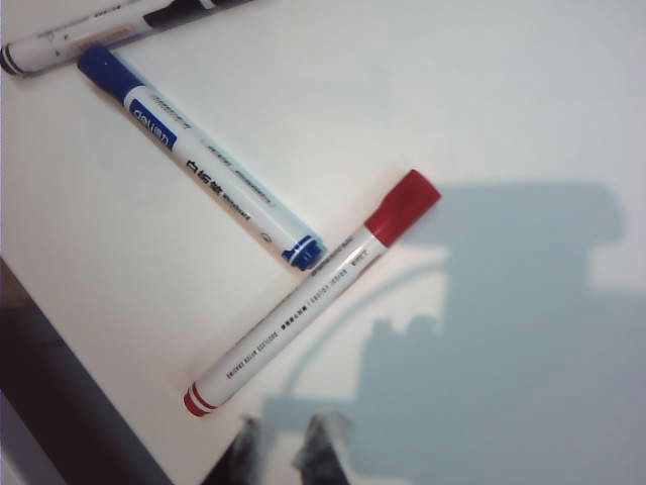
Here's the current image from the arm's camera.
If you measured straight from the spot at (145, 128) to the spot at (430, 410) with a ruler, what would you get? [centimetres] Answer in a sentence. In the real scene, the spot at (145, 128) and the spot at (430, 410) are separated by 18.6 centimeters, point to point.
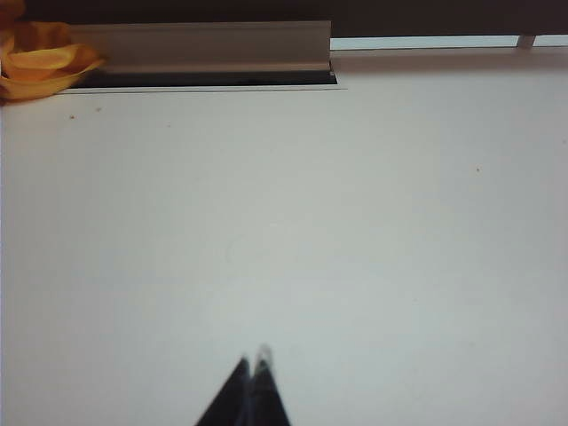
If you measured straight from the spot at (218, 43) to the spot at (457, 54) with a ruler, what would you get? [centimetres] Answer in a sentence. In the real scene, the spot at (218, 43) and the spot at (457, 54) are separated by 36.3 centimeters, point to point.
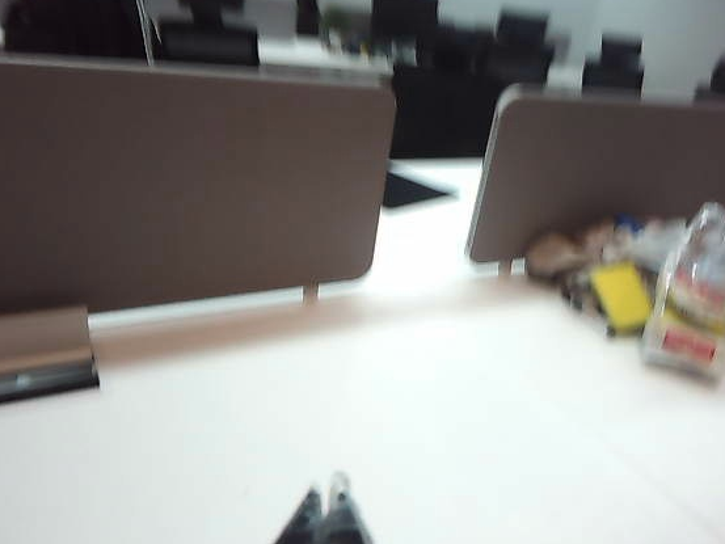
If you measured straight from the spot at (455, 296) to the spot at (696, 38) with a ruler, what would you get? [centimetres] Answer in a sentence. In the real scene, the spot at (455, 296) and the spot at (696, 38) are separated by 524.0 centimeters, point to point.
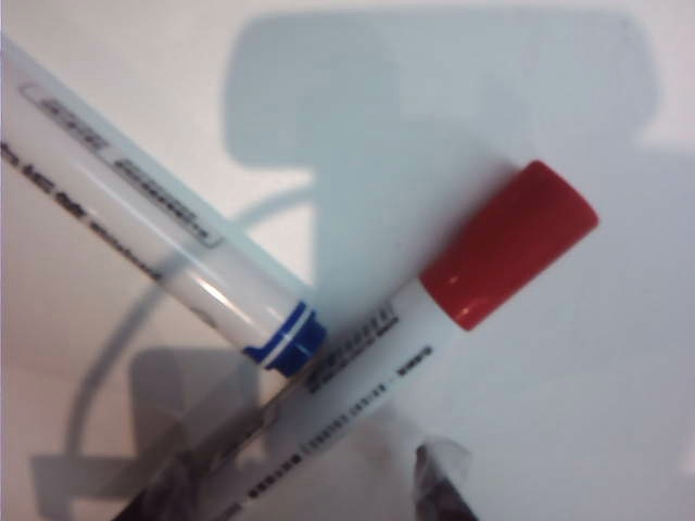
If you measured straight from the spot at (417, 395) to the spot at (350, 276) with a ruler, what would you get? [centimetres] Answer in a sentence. In the real scene, the spot at (417, 395) and the spot at (350, 276) are separated by 3.2 centimeters, point to point.
